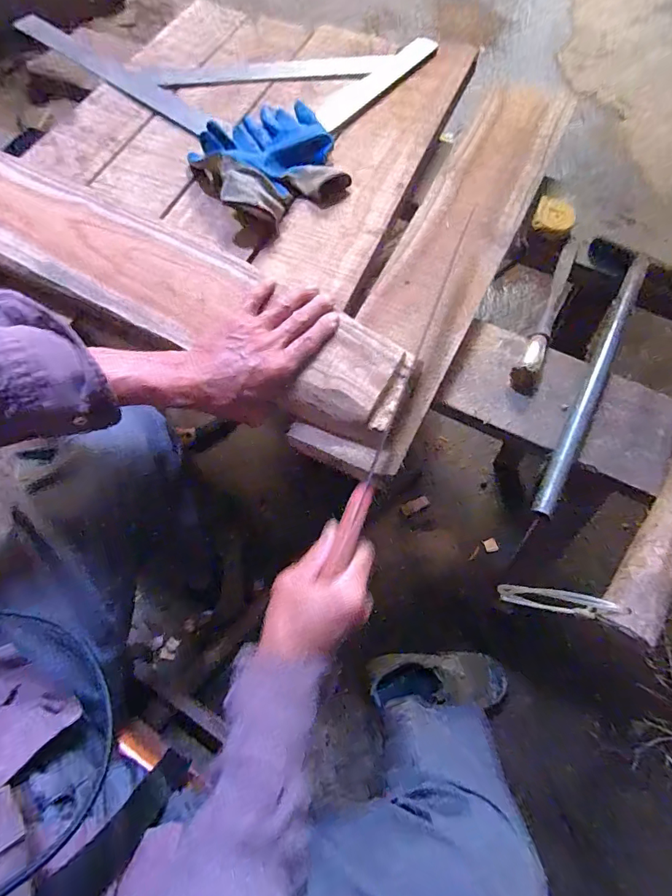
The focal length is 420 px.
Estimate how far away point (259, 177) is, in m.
0.532
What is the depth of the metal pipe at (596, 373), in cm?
48.7
